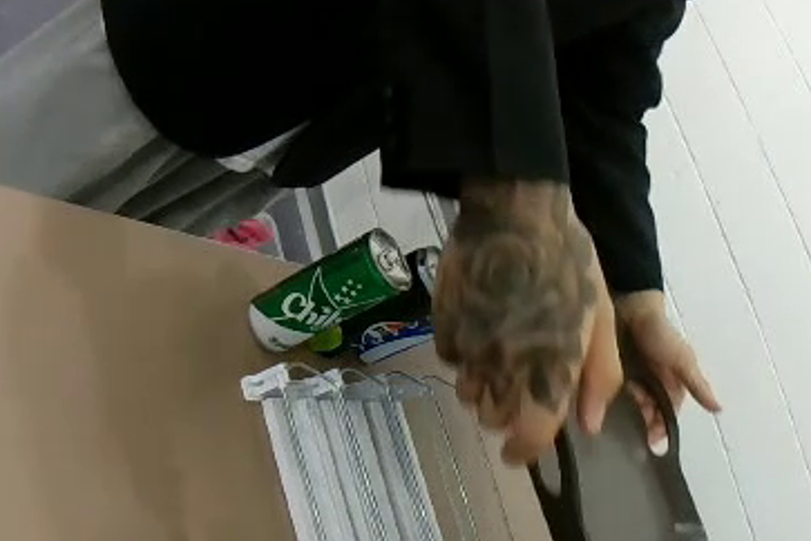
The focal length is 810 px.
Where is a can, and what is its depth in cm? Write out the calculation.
Location: (367, 271)
Edge pixels: (311, 263), (342, 320)
Size in the image = sqrt((342 - 311)^2 + (320 - 263)^2) = 65 px
Physical size: about 4.9 cm
Distance = focal length * physical size / size in the image = 810 * 4.9 / 65 = 61.1 cm
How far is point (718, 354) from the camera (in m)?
2.066
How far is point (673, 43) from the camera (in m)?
2.169
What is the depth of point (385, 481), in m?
0.721
